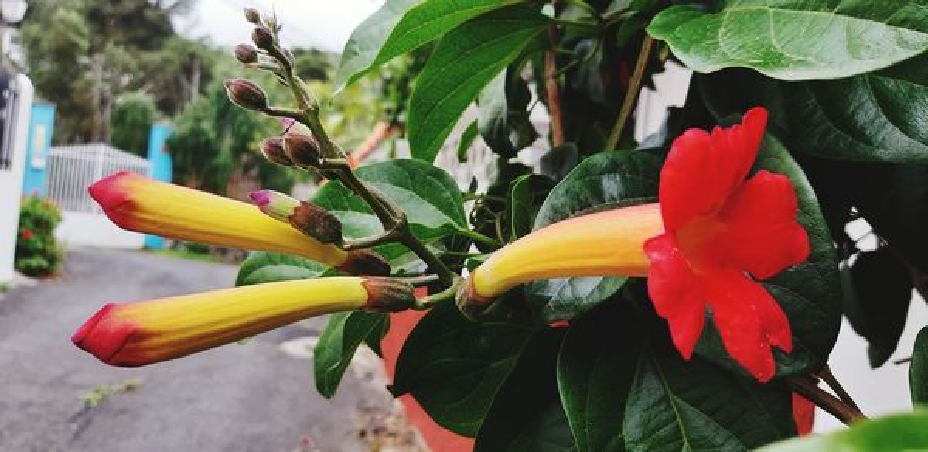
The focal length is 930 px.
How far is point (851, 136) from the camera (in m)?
0.243
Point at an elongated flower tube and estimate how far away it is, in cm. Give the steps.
Position in the image: (684, 245)
Opposite edges: (470, 276), (805, 232)
Size in pixels = sqrt((805 - 470)^2 + (276 - 232)^2) = 338 px
True size ≈ 7.1 cm
Distance = focal length * true size / size in pixels = 930 * 7.1 / 338 = 19.5 cm
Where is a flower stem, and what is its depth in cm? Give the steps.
Position in the image: (347, 174)
Opposite edges: (269, 50), (452, 294)
Size in pixels = sqrt((452 - 269)^2 + (294 - 50)^2) = 305 px
True size ≈ 8.4 cm
Distance = focal length * true size / size in pixels = 930 * 8.4 / 305 = 25.6 cm
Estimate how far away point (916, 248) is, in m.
0.282
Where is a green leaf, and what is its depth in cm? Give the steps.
Position in the image: (798, 280)
Opposite edges: (786, 150), (792, 373)
Size in pixels = sqrt((792 - 786)^2 + (373 - 150)^2) = 223 px
True size ≈ 5.5 cm
Distance = focal length * true size / size in pixels = 930 * 5.5 / 223 = 22.9 cm
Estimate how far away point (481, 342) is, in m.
0.318
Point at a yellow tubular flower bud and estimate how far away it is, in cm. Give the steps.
Position in the image: (214, 318)
Opposite edges: (75, 342), (409, 290)
Size in pixels = sqrt((409 - 75)^2 + (342 - 290)^2) = 338 px
True size ≈ 8.1 cm
Distance = focal length * true size / size in pixels = 930 * 8.1 / 338 = 22.3 cm
